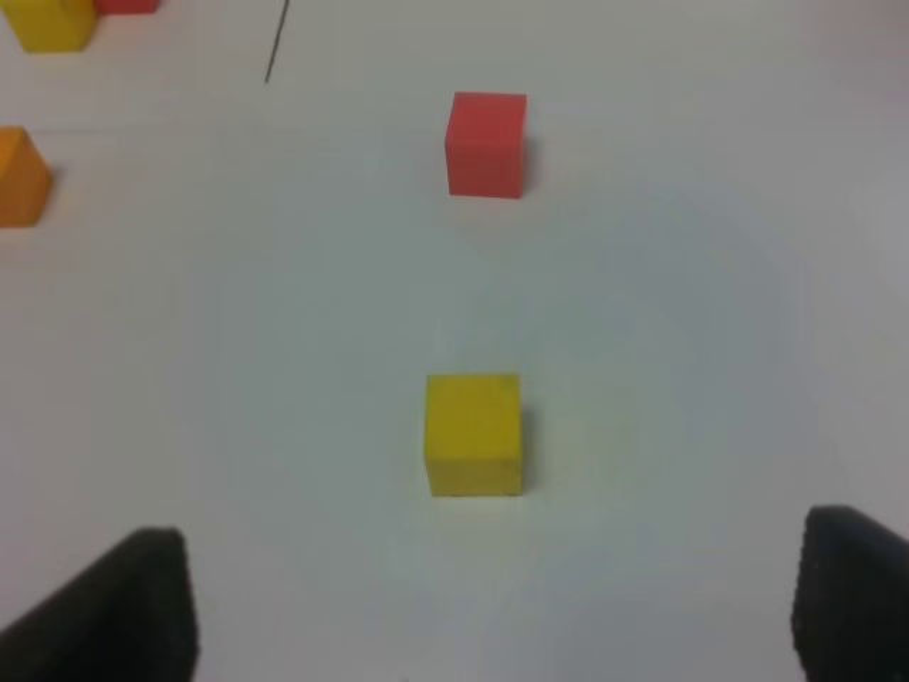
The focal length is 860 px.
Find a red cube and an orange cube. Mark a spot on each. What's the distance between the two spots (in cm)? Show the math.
Red cube: pixel (486, 142), depth ≈ 45.6 cm
Orange cube: pixel (17, 176), depth ≈ 47.2 cm
Difference in the image plane ≈ 25.3 cm
Depth difference = 47.2 - 45.6 = 1.6 cm
Distance = √(difference in the image plane² + depth difference²) = √(25.3² + 1.6²) = 25.4 cm
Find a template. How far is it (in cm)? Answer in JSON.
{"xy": [50, 22], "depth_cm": 56.5}
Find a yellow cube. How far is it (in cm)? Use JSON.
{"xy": [472, 434], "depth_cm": 35.2}
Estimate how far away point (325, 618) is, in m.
0.351
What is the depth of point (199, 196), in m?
0.497
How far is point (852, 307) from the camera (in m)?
0.432
